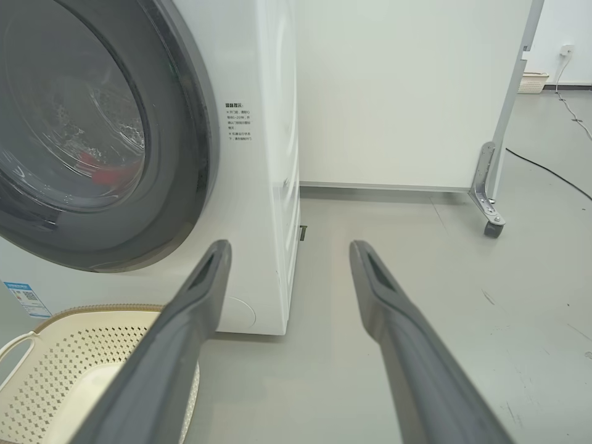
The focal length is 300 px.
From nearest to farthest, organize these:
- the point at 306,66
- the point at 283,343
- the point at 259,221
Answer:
the point at 259,221 → the point at 283,343 → the point at 306,66

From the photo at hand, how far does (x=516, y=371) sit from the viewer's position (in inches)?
21.72

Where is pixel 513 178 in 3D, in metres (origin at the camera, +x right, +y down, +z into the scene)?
(0.835, -0.167, 1.191)

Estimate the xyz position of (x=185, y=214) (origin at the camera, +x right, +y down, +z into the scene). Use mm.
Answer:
(-138, -10, 372)

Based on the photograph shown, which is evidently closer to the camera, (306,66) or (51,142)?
(51,142)

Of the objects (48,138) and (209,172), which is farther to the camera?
(48,138)

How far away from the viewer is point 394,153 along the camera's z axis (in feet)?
3.076

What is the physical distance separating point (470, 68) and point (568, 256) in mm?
554

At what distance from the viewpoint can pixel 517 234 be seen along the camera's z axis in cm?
89.3

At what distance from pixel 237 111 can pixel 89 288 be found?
17.43 inches

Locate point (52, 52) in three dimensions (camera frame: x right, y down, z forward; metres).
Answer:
(-0.317, -0.223, 0.362)

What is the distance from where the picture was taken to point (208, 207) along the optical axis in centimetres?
41.7

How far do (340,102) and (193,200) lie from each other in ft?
2.104

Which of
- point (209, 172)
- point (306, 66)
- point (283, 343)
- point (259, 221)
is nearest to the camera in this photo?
point (209, 172)

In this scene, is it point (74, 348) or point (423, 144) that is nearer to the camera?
point (74, 348)

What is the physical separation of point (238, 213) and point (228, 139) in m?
0.106

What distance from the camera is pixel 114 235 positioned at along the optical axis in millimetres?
413

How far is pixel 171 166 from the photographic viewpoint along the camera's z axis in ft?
1.140

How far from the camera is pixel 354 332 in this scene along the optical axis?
0.616 m

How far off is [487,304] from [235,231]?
589mm

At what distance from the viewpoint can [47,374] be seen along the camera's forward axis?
455mm

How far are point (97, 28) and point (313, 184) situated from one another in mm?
784

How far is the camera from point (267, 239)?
0.444m
